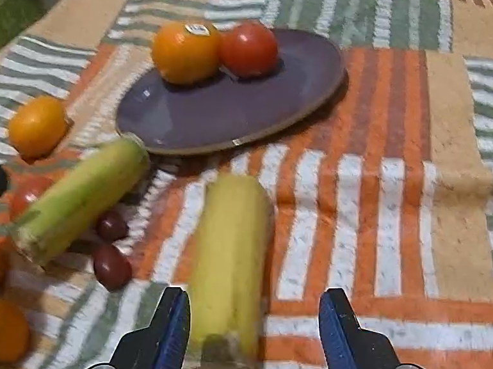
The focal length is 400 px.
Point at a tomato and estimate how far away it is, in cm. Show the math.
Position in the image: (250, 53)
Endpoints: (219, 49), (278, 49)
Apparent size = 278 - 219 = 59 px
Real size: about 5.0 cm
Depth = focal length * real size / apparent size = 400 * 5.0 / 59 = 33.9 cm
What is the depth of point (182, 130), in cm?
30.3
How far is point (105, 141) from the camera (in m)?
0.317
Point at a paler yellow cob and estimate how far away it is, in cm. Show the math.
Position in the image: (235, 226)
Endpoints: (190, 276), (262, 284)
Apparent size = sqrt((262 - 190)^2 + (284 - 276)^2) = 72 px
Real size: about 3.2 cm
Depth = focal length * real size / apparent size = 400 * 3.2 / 72 = 17.8 cm
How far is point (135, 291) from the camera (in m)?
0.208
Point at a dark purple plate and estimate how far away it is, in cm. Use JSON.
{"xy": [221, 114], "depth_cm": 30.9}
